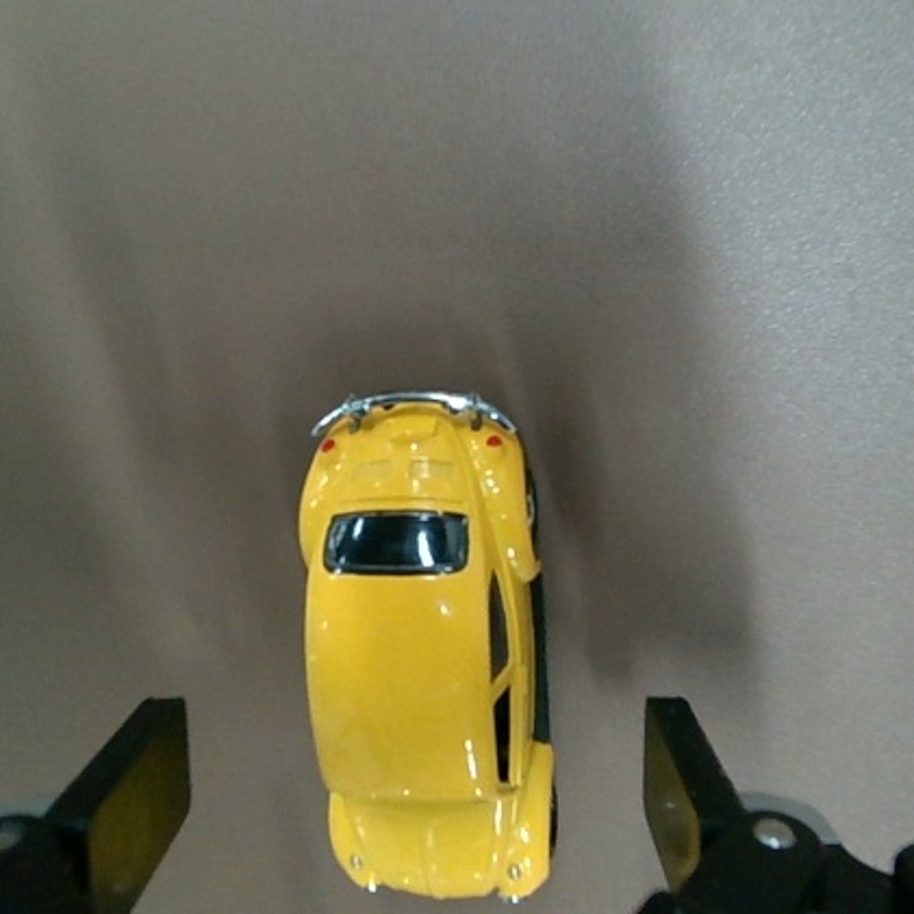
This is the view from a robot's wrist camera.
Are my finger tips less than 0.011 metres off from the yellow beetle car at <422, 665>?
no
